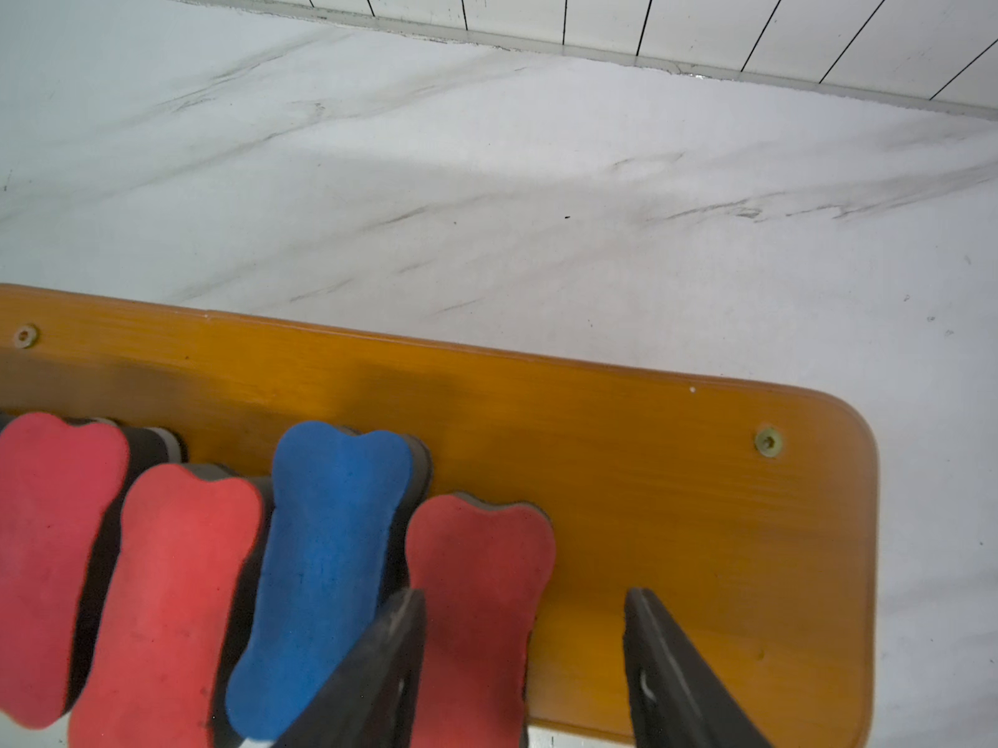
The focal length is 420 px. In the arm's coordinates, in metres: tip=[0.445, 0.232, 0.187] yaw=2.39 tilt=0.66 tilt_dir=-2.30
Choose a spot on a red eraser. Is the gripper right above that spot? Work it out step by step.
Red eraser: pixel (191, 520)
Going straight down, the gripper lands at: (526, 607)
Error right in the picture ≈ -0.087 m
Error up in the picture ≈ 0.017 m
Picture right, in the arm's axes = (cos(yaw), sin(yaw)) = (cos(2.39), sin(2.39)) = (-0.731, 0.683)
Picture up, in the arm's axes = (-sin(yaw), cos(yaw)) = (-0.683, -0.731)
Move = error right * picture right + error up * picture up = -0.087 * (-0.731, 0.683) + 0.017 * (-0.683, -0.731) = (0.052, -0.072) m
Target = tip + move = (0.445, 0.232) + (0.052, -0.072) = (0.497, 0.160) m
Length of the move = sqrt(0.052^2 + (-0.072)^2) = 0.089 m
Lined up (within 0.02 m)? 0.089 >= 0.02, so no
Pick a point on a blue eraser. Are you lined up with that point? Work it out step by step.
Blue eraser: pixel (349, 484)
Going straight down, the gripper lands at: (526, 607)
Error right in the picture ≈ -0.045 m
Error up in the picture ≈ 0.026 m
Picture right, in the arm's axes = (cos(yaw), sin(yaw)) = (cos(2.39), sin(2.39)) = (-0.731, 0.683)
Picture up, in the arm's axes = (-sin(yaw), cos(yaw)) = (-0.683, -0.731)
Move = error right * picture right + error up * picture up = -0.045 * (-0.731, 0.683) + 0.026 * (-0.683, -0.731) = (0.015, -0.050) m
Target = tip + move = (0.445, 0.232) + (0.015, -0.050) = (0.460, 0.182) m
Length of the move = sqrt(0.015^2 + (-0.050)^2) = 0.052 m
Lined up (within 0.02 m)? 0.052 >= 0.02, so no
